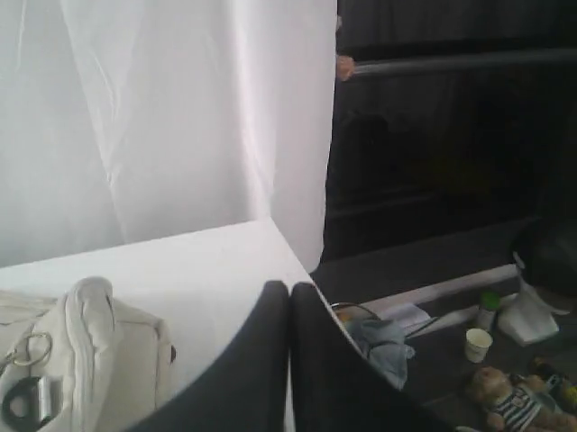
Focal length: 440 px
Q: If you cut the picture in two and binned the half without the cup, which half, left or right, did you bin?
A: Left.
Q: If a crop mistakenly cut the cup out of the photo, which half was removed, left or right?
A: Right.
